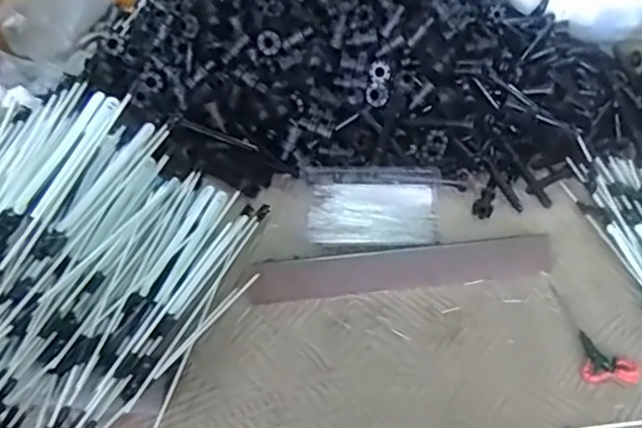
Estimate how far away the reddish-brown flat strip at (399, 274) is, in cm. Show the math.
Endpoints: (253, 284), (551, 253)
Physical size ≈ 28.2 cm
Apparent size = √((551 - 253)² + (284 - 253)²) = 300 px
Focal length ≈ 600 px
Distance = focal length × physical size / apparent size = 600 × 28.2 / 300 = 56.4 cm
